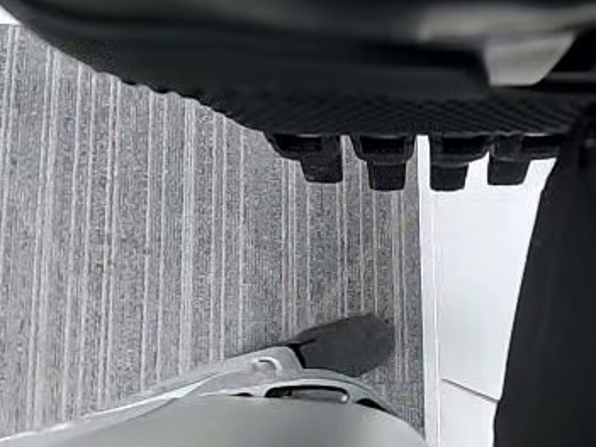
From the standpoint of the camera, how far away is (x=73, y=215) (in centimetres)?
63.5

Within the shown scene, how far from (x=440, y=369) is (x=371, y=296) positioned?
5.25 inches

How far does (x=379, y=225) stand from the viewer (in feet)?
2.031

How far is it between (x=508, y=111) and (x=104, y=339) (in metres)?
0.612

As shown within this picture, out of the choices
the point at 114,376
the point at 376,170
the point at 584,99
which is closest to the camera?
the point at 584,99

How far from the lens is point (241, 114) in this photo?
83 millimetres

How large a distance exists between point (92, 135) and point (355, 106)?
632 millimetres

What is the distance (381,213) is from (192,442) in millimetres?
553

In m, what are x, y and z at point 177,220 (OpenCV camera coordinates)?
(-0.133, -0.003, 0.628)

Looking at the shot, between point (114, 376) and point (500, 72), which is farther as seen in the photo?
point (114, 376)

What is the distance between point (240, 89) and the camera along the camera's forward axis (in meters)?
0.069

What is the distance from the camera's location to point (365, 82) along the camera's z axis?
62 millimetres

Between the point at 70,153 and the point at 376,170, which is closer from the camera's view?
the point at 376,170

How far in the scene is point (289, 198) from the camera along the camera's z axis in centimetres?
62.8

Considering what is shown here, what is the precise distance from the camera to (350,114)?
7.4 centimetres

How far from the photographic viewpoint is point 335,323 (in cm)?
59.8

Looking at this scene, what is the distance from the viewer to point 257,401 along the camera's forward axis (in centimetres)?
11.4

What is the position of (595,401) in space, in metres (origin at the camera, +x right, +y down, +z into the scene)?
(0.031, 0.019, 0.047)

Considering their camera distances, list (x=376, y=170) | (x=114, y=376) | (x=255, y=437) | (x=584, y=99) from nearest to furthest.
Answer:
(x=584, y=99)
(x=255, y=437)
(x=376, y=170)
(x=114, y=376)

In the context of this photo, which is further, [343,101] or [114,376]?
[114,376]

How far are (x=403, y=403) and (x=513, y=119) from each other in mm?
579

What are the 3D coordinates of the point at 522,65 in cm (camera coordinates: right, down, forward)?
(2.5, -1.8, 5.3)

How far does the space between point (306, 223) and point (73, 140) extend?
275mm
